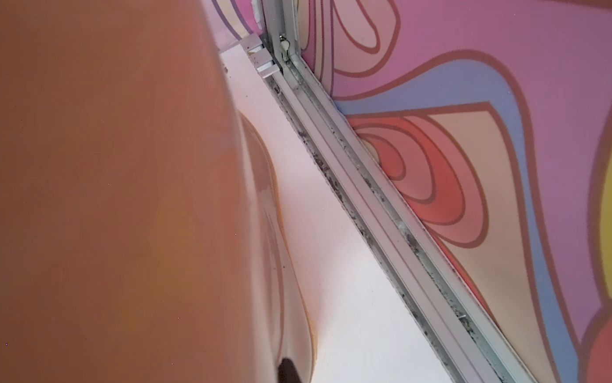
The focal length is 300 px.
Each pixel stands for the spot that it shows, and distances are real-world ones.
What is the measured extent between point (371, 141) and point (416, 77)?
108 mm

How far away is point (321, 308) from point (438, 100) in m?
0.147

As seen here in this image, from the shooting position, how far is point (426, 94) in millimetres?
203

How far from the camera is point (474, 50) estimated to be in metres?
0.158

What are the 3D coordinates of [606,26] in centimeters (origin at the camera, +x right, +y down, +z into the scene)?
(9.2, -4.7, 11.1)

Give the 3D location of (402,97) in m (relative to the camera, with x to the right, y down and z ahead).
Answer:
(0.067, -0.062, 0.229)

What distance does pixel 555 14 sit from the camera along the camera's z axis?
0.400 feet

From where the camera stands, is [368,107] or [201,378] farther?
[368,107]

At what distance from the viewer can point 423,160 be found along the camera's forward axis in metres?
0.239

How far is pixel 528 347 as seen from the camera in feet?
0.705

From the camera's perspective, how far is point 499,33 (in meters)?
0.143

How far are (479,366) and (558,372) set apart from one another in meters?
0.039

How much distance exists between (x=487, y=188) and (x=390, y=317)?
0.096 metres

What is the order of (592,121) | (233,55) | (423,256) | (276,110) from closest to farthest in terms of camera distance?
(592,121) → (423,256) → (276,110) → (233,55)

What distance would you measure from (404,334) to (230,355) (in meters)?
0.152

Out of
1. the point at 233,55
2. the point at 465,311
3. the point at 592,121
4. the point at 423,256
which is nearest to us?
the point at 592,121

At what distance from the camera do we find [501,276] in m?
0.212

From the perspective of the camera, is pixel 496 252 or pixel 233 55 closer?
pixel 496 252

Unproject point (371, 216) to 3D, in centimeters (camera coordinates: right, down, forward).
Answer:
(5.4, 2.1, 26.2)

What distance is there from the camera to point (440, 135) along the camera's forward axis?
209 millimetres

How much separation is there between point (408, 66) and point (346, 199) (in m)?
0.108

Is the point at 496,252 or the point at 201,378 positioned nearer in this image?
the point at 201,378

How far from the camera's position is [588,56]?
0.118 meters
